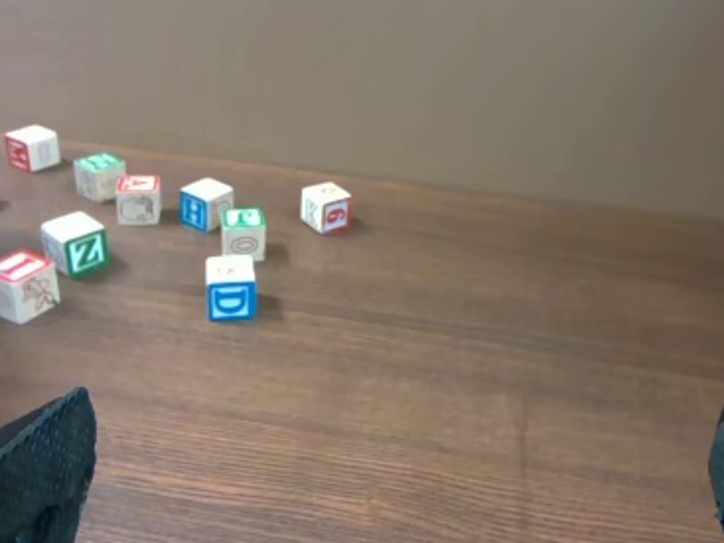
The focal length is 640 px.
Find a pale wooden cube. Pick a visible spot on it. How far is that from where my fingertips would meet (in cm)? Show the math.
Where the fingertips would meet: pixel (403, 430), depth ≈ 9.5 cm
Pale wooden cube: pixel (30, 141), depth ≈ 54.5 cm
Ahead = object depth - fingertip depth = 54.5 - 9.5 = 45.0 cm
Right of the fingertips ≈ -32.0 cm
Down from the fingertips ≈ -8.1 cm
Distance = √(ahead² + right² + down²) = √(45.0² + (-32.0)² + (-8.1)²) = 55.8 cm
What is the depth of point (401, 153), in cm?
62.1
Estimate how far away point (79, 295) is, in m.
0.413
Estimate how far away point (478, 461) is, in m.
0.322
